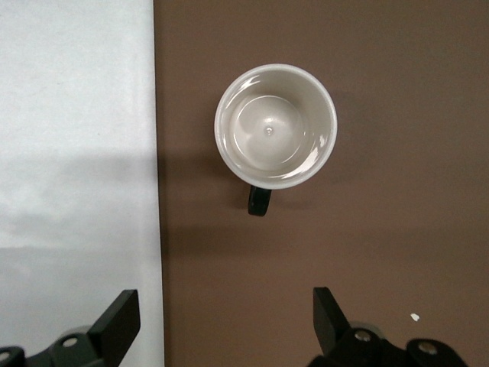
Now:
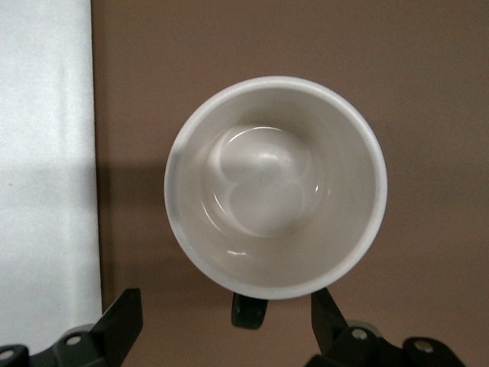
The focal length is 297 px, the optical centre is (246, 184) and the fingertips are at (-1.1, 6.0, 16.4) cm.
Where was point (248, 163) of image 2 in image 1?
[258, 120]
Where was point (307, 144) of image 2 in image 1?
[297, 107]
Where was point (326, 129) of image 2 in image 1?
[308, 98]
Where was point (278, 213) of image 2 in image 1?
[278, 154]
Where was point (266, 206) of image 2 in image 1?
[270, 150]
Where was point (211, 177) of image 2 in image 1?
[233, 129]
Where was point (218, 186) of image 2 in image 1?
[239, 137]
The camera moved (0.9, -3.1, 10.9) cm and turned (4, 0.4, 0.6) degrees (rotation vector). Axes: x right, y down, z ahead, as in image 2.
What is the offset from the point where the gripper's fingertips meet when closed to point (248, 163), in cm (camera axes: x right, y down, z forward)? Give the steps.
Match in image 1: (258, 120)
Lens distortion: small
With the camera's turn undone = (258, 120) rotated by (-4, -0.4, -0.6) degrees = (255, 141)
Shift in y = 141 - 163 = -22 px
Pixels from centre = 141 - 184 = -43 px
Depth = (focal length · move down - pixels from centre · move ahead) / shift = (297 · (-3.1) - (-43) · 10.9) / (-22) = (-920.7 - (-468.7)) / (-22) = -452 / (-22) = 20.5 cm
Right of the camera = (x - centre x) · depth / focal length = (248 - 246) · 20.5 / 297 = 0.1 cm
Down from the camera = (y - centre y) · depth / focal length = (163 - 184) · 20.5 / 297 = -1.4 cm
From the fingertips = (right, down, depth) - fingertips = (0.1, -1.4, 20.5) - (-1.1, 6.0, 16.4) = (1.2, -7.4, 4.1) cm
Would the fingertips close on that exact spot? no
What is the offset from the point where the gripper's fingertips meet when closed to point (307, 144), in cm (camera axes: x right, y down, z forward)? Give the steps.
Match in image 1: (297, 107)
Lens distortion: small
With the camera's turn undone = (297, 107) rotated by (-4, -0.4, -0.6) degrees = (293, 128)
Shift in y = 128 - 144 = -16 px
Pixels from centre = 128 - 184 = -56 px
Depth = (focal length · move down - pixels from centre · move ahead) / shift = (297 · (-3.1) - (-56) · 10.9) / (-16) = (-920.7 - (-610.4)) / (-16) = -310.3 / (-16) = 19.4 cm
Right of the camera = (x - centre x) · depth / focal length = (307 - 246) · 19.4 / 297 = 4.0 cm
Down from the camera = (y - centre y) · depth / focal length = (144 - 184) · 19.4 / 297 = -2.6 cm
From the fingertips = (right, down, depth) - fingertips = (4.0, -2.6, 19.4) - (-1.1, 6.0, 16.4) = (5.1, -8.6, 3.0) cm
Would the fingertips close on that exact spot? no
